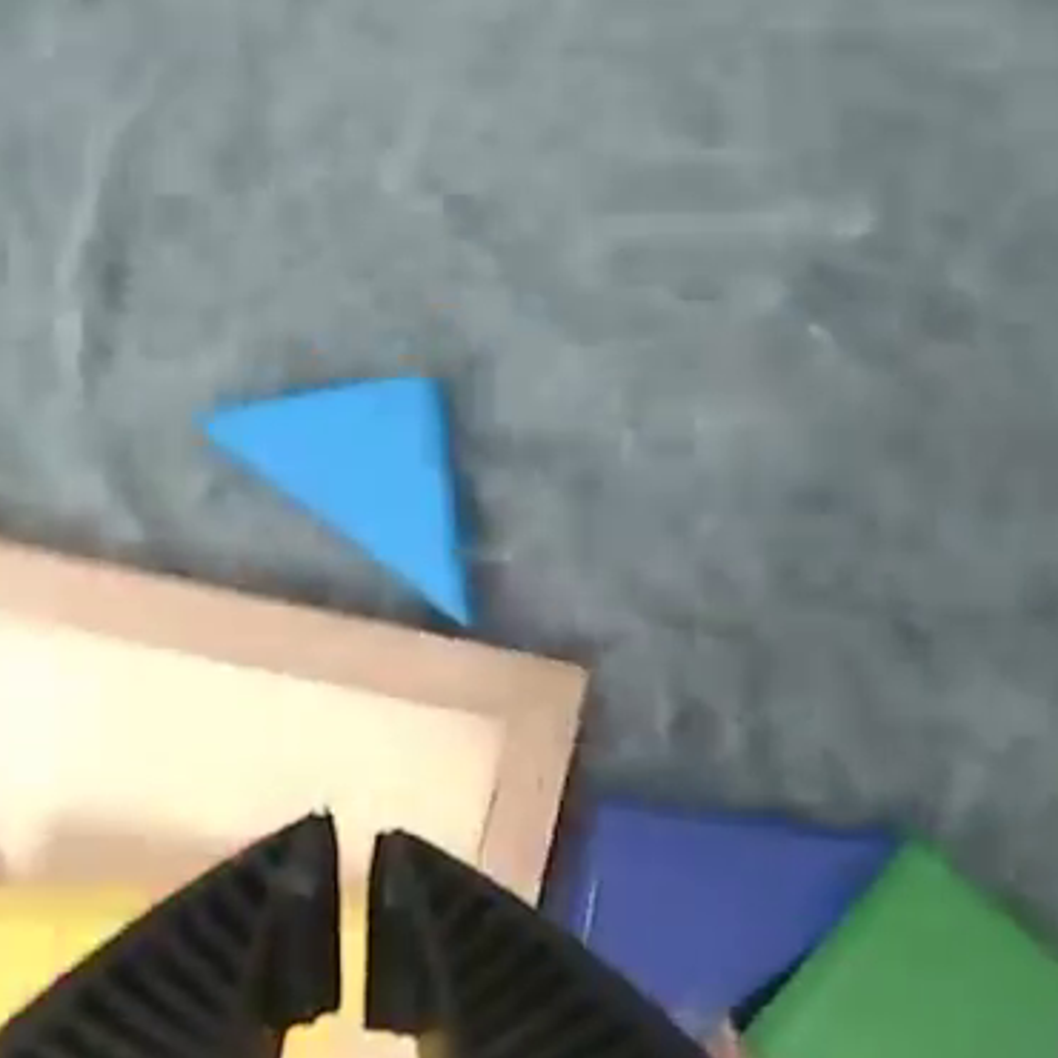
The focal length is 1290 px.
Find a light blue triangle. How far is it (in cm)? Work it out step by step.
Pixel: (358, 467)
Opposite edges: (333, 528), (436, 388)
Size in the image = √((436 − 333)² + (528 − 388)²) = 174 px
True size ≈ 2.4 cm
Depth = focal length × true size / size in the image = 1290 × 2.4 / 174 = 17.8 cm
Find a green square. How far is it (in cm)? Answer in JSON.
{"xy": [916, 1010], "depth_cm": 17.3}
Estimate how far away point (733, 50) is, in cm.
18.2
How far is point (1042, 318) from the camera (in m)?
0.18
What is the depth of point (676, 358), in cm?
18.3
